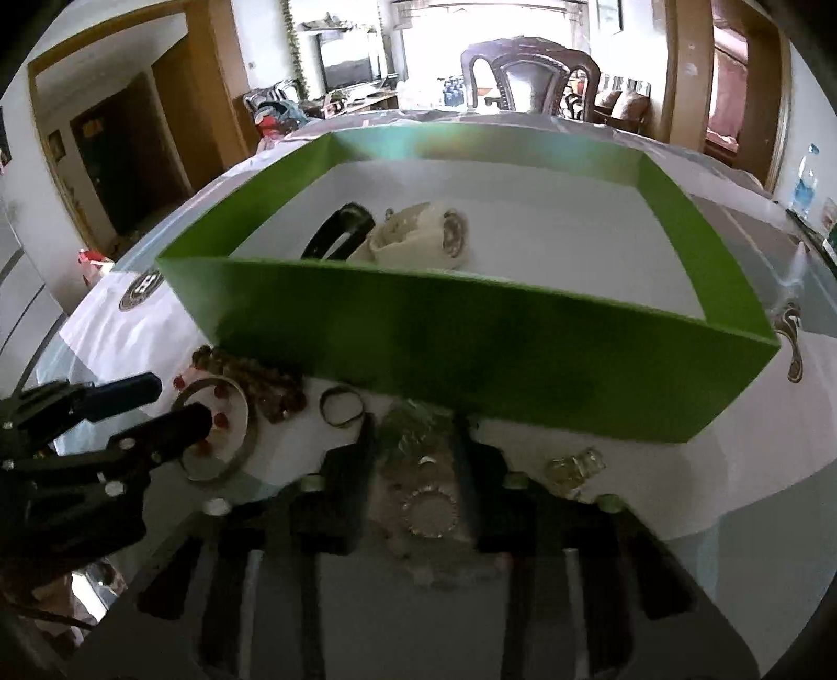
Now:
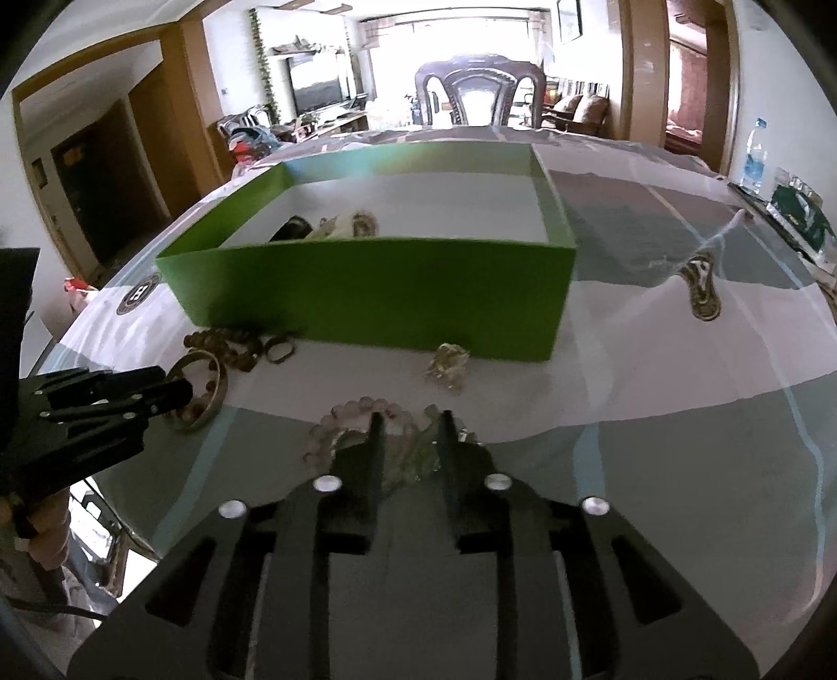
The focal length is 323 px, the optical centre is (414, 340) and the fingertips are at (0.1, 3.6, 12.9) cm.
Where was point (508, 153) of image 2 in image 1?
[605, 153]
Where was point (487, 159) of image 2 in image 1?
[575, 156]
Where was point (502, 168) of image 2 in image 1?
[597, 171]
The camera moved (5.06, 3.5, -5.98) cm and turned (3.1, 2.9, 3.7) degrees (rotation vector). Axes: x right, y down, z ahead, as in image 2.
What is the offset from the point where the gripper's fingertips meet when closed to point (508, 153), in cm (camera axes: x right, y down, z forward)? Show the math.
Same point in image 1: (605, 153)
Lens distortion: too large to triangulate
Estimated depth: about 26.3 cm
Right of the camera: about 9.0 cm
Down from the camera: about -18.0 cm
Offset = (right, down, depth) - fingertips = (9.0, -18.0, 26.3) - (0.1, 3.6, 12.9) = (8.9, -21.6, 13.4) cm
Would closing now pinch that exact spot? no
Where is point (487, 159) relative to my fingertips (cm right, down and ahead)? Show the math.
Same point in image 1: (575, 156)
Lens distortion: too large to triangulate
Estimated depth: about 27.3 cm
Right of the camera: about 7.2 cm
Down from the camera: about -17.6 cm
Offset = (right, down, depth) - fingertips = (7.2, -17.6, 27.3) - (0.1, 3.6, 12.9) = (7.1, -21.2, 14.4) cm
Would closing now pinch that exact spot? no
